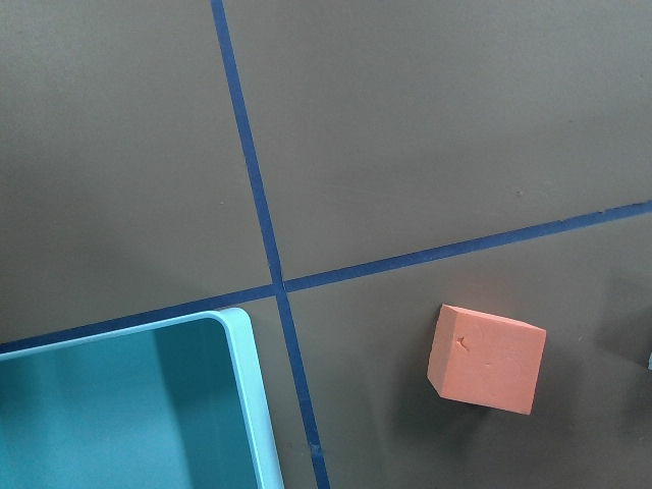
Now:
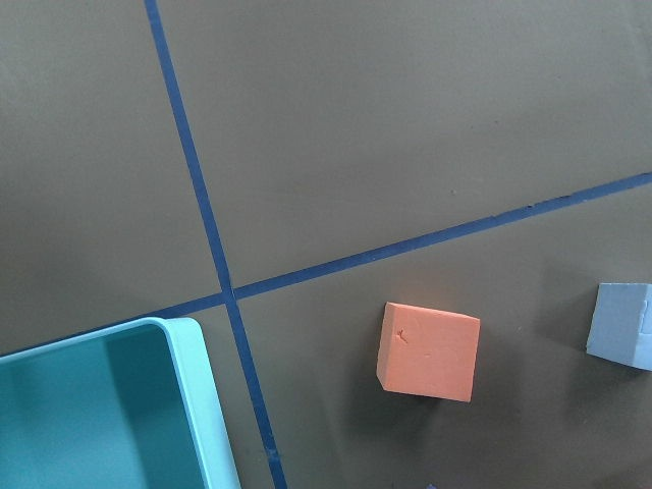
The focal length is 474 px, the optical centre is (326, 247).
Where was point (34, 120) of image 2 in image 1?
[89, 98]
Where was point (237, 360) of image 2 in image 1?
[285, 354]
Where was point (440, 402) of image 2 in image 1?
[492, 411]
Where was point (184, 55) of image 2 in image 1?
[245, 36]
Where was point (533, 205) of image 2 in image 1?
[603, 210]
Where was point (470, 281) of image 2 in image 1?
[530, 287]
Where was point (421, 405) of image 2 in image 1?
[471, 412]
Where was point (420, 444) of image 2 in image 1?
[467, 451]
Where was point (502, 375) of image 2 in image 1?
[558, 386]
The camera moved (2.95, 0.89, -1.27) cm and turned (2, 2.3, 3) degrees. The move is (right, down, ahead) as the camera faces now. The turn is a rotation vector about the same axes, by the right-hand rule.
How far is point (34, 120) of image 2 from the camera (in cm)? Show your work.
Same point in image 1: (89, 98)
Lens distortion: small
Without the rotation = (89, 98) rotated by (-2, -2.3, -3) degrees = (60, 126)
Parallax in x = 60 − 34 = 26 px
Pixels from centre = 60 − 326 = -266 px
Depth = (focal length × move right − pixels from centre × move ahead) ÷ parallax = (474 × 2.95 − (-266) × (-1.27)) ÷ 26 = (1398.3 − 337.82) ÷ 26 = 1060.48 ÷ 26 = 40.8 cm
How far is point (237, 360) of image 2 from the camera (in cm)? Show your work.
Same point in image 1: (285, 354)
Lens distortion: small
Without the rotation = (285, 354) rotated by (-2, -2.3, -3) degrees = (271, 375)
Parallax in x = 271 − 237 = 34 px
Pixels from centre = 271 − 326 = -55 px
Depth = (focal length × move right − pixels from centre × move ahead) ÷ parallax = (474 × 2.95 − (-55) × (-1.27)) ÷ 34 = (1398.3 − 69.85) ÷ 34 = 1328.45 ÷ 34 = 39.1 cm
